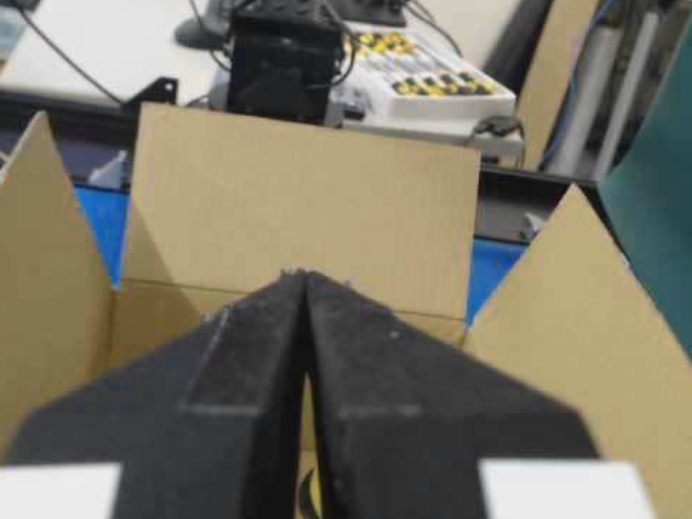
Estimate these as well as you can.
Give me the difference in range between point x=491, y=133 and point x=109, y=501, the first being farther. In cm, please. Digits only.

96.7

distance camera point x=346, y=431
In cm, please. Digits only.

8.4

Need depth of point x=268, y=298 from the camera. In cm, please. Digits only.

14.0

What's the distance from my viewpoint to point x=419, y=503 in cm? Digits only.

8.0

